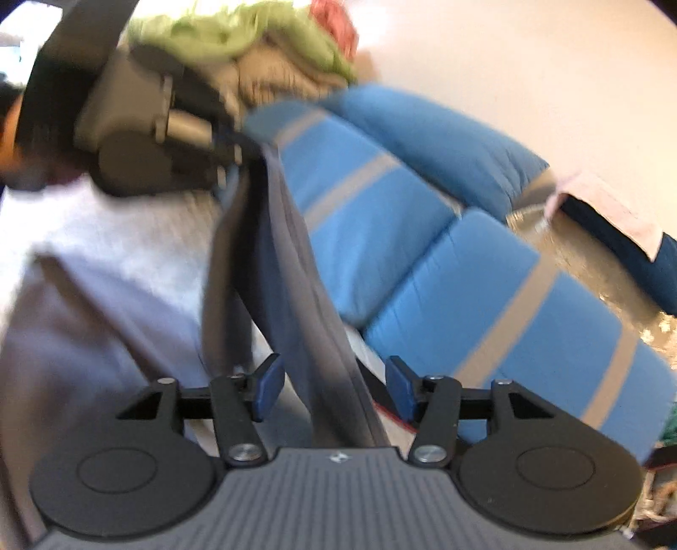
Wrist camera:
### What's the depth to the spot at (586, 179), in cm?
Approximately 45.6 centimeters.

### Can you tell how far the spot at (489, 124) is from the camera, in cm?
It's 78.9 centimeters away.

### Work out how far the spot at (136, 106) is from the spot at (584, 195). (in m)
Somewhere around 0.667 meters.

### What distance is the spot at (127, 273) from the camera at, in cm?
It's roughly 31.9 centimeters from the lens.

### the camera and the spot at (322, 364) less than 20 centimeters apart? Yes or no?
yes

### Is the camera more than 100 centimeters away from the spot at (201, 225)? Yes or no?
no

